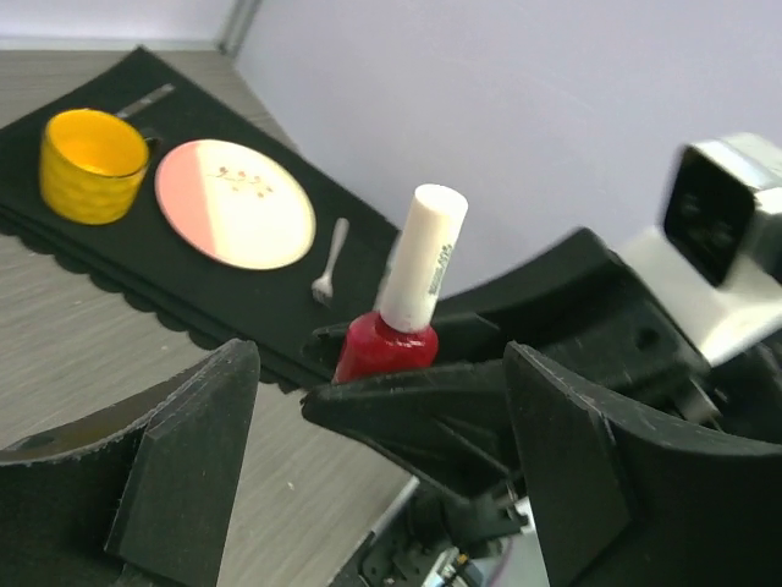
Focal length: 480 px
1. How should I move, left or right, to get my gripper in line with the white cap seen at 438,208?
The answer is right.
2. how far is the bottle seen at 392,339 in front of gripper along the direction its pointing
6 millimeters more.
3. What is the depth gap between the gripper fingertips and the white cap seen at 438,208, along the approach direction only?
Around 17 millimeters to go.
